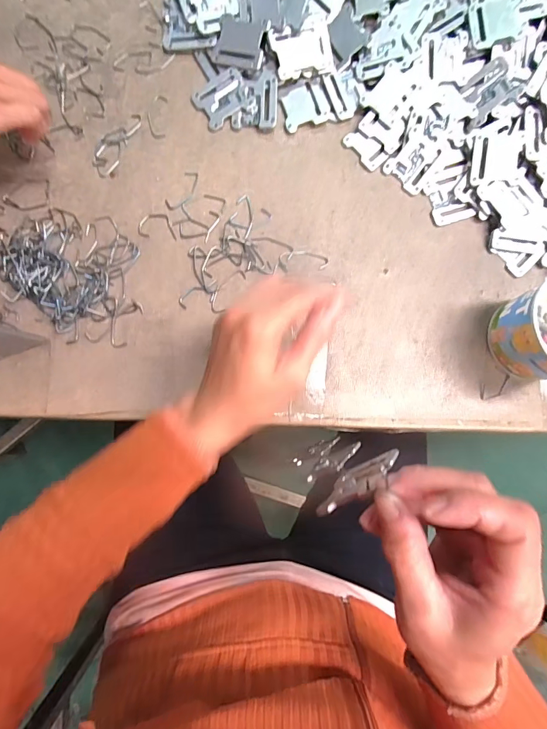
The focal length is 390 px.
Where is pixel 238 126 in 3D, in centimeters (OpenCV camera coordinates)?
(-3.5, -23.3, 37.7)

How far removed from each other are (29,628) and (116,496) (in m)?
0.085

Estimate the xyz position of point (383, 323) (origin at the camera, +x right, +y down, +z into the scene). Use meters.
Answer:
(0.104, -0.039, 0.364)

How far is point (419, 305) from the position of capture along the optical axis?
0.369 meters

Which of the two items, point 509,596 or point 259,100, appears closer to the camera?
point 509,596

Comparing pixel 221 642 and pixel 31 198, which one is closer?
pixel 221 642

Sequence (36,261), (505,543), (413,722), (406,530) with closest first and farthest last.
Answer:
(505,543), (406,530), (413,722), (36,261)

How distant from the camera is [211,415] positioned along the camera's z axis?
251 millimetres

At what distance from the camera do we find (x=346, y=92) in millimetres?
382

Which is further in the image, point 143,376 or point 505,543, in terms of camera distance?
point 143,376

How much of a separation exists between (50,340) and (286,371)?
230 mm

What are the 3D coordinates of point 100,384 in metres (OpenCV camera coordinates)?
(-0.154, 0.017, 0.342)

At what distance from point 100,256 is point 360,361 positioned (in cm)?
25.9

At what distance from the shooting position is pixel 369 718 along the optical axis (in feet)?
0.711

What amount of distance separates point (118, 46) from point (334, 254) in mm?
299

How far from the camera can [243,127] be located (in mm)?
377

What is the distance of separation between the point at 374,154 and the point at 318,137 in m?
0.057

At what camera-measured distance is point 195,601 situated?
13.89 inches

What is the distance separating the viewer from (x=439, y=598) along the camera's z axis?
179 mm

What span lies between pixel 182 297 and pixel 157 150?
147 mm

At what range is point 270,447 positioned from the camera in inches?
43.27

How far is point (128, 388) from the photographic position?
34.2 centimetres

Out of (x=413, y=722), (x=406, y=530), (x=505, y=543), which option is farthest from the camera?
(x=413, y=722)
